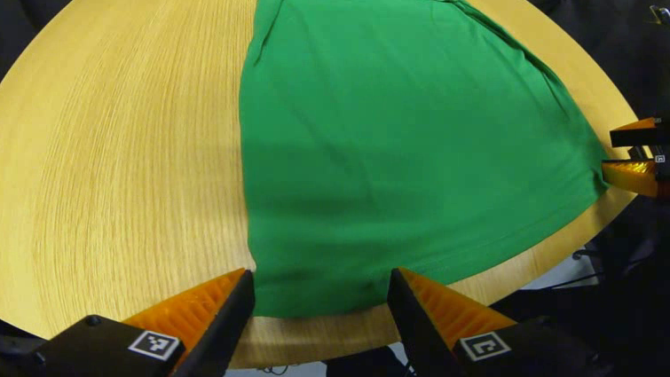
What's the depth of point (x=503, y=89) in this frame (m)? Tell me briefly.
The camera is separated from point (x=503, y=89) by 0.225m.
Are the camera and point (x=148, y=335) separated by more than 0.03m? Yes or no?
Yes.
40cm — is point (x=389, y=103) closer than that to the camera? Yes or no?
Yes.
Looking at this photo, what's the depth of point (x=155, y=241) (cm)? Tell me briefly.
Point (x=155, y=241) is at a depth of 14.0cm.
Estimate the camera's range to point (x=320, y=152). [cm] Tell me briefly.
Point (x=320, y=152) is at a depth of 17.2cm.
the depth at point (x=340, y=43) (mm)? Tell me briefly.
Point (x=340, y=43) is at a depth of 221mm.
